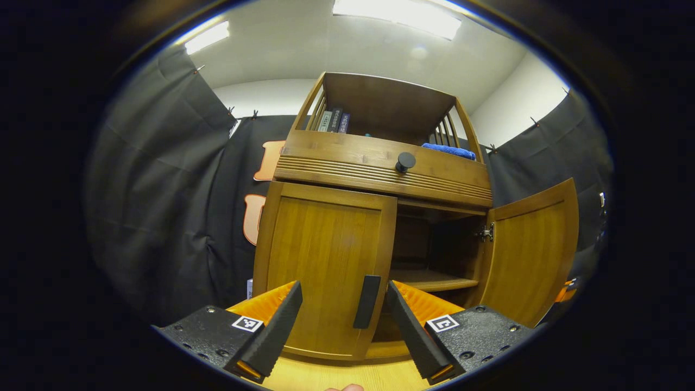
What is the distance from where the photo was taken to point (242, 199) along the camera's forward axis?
912mm

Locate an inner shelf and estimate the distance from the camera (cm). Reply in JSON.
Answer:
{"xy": [431, 281], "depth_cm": 38.1}

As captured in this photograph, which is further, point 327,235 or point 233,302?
point 233,302

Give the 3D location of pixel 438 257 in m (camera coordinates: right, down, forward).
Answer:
(0.371, 0.269, 0.587)

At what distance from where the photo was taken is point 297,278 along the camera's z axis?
12.00 inches

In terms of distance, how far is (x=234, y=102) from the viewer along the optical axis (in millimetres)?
1536

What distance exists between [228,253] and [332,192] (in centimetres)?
94.1

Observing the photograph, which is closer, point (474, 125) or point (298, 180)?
point (298, 180)

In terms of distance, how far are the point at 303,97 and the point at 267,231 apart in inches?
69.47

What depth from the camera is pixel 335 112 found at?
65.1 cm

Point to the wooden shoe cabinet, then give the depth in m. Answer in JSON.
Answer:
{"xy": [380, 163], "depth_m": 0.376}

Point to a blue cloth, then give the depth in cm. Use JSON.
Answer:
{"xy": [449, 150], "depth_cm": 41.9}

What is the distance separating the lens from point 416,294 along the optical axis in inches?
4.28

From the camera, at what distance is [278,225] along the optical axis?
0.331 meters

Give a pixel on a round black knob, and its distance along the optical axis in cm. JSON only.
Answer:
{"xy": [405, 161], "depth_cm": 34.0}

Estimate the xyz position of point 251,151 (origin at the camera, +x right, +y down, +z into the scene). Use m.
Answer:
(-0.616, -0.342, 0.982)

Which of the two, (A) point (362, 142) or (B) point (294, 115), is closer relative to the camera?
(A) point (362, 142)

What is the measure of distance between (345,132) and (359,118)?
261 millimetres

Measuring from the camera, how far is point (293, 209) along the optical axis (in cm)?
34.1

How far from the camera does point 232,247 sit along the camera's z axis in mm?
863

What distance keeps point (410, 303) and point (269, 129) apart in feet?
4.118
